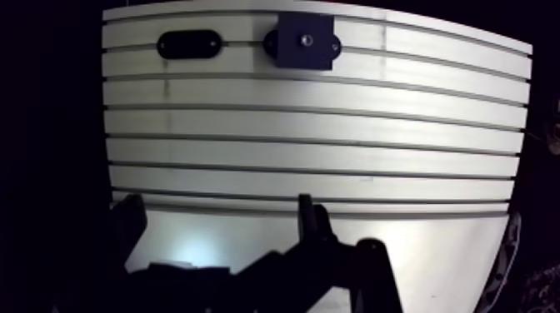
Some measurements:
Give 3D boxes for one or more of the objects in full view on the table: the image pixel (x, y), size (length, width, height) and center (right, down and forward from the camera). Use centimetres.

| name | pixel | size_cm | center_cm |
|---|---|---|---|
| black oval plate | [195, 44] | [10.3, 4.4, 2.0] | [-13.9, -17.5, 46.2] |

